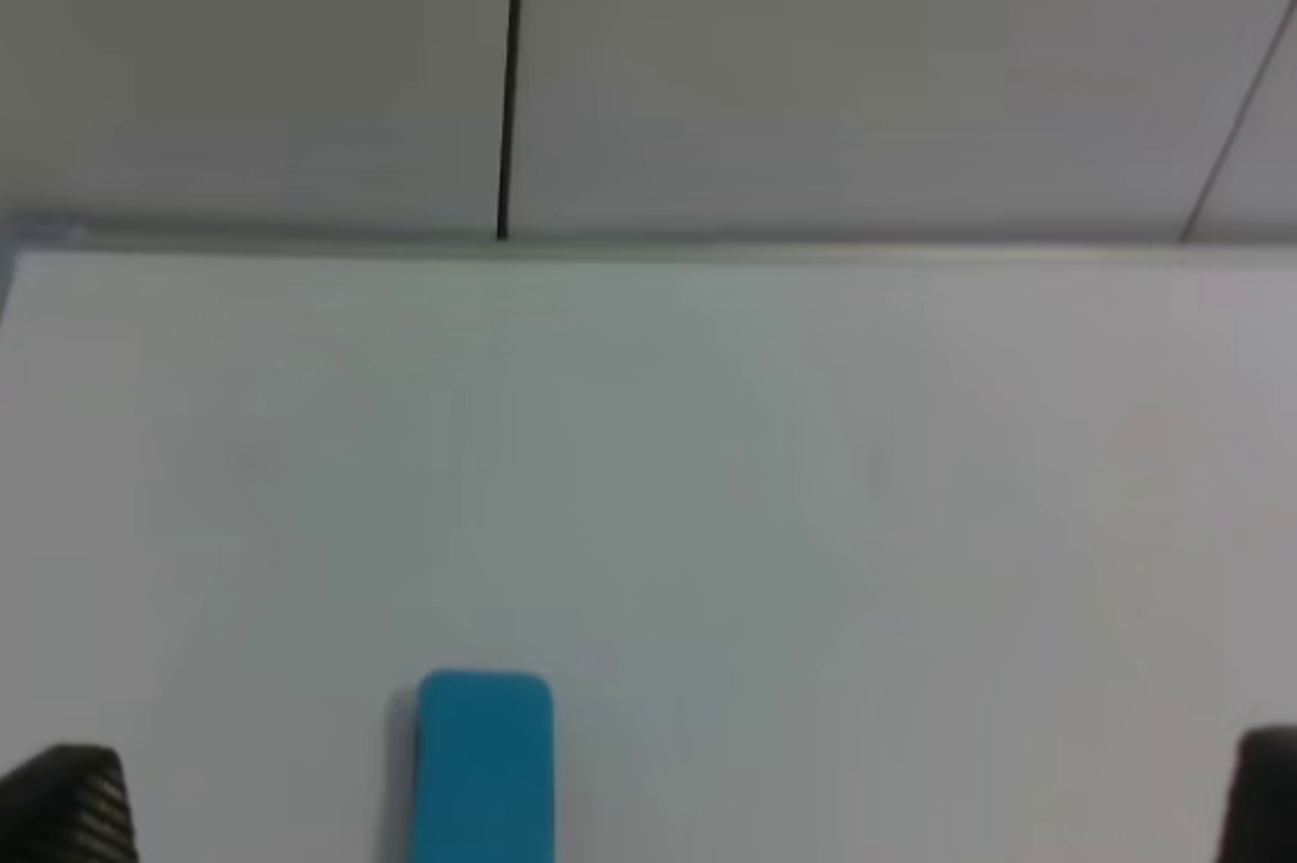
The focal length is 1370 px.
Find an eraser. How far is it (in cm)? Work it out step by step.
Position in the image: (482, 814)
Edges: (409, 815), (555, 815)
Apparent size = 555 - 409 = 146 px
Real size ≈ 4.5 cm
Depth = focal length · real size / apparent size = 1370 · 4.5 / 146 = 42.2 cm
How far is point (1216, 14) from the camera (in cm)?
57.3
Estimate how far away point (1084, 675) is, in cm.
50.8
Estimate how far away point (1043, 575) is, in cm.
53.8
